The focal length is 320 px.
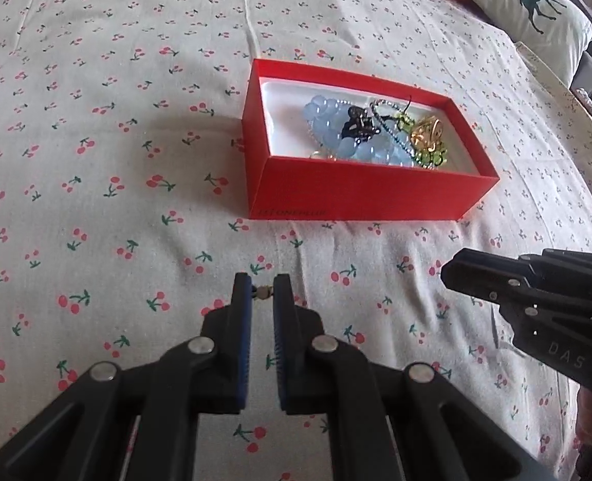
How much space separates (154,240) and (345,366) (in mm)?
130

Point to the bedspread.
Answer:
(94,112)

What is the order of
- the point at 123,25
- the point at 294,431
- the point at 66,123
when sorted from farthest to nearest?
1. the point at 123,25
2. the point at 66,123
3. the point at 294,431

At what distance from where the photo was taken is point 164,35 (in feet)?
0.801

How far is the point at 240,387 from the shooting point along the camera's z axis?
2.79 inches

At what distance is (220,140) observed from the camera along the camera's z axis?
20.9cm

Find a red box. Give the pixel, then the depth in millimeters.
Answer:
(369, 189), 181 millimeters

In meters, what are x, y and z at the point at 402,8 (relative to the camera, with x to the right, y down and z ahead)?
(0.189, -0.368, 0.395)

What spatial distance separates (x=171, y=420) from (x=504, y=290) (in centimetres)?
15.7

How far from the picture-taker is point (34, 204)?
14.7 centimetres

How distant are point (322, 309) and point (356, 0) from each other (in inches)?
17.01

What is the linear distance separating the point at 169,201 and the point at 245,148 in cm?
6.8

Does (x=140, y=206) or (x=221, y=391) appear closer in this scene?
(x=221, y=391)

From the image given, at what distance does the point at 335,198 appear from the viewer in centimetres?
18.4

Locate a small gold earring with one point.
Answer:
[262,291]

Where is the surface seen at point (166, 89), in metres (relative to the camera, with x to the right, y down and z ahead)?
(-0.102, -0.120, 0.218)

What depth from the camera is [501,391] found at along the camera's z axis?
6.74 inches

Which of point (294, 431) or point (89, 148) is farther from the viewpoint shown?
point (89, 148)

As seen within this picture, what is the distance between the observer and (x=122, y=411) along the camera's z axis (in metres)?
0.060

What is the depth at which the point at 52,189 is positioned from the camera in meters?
0.154
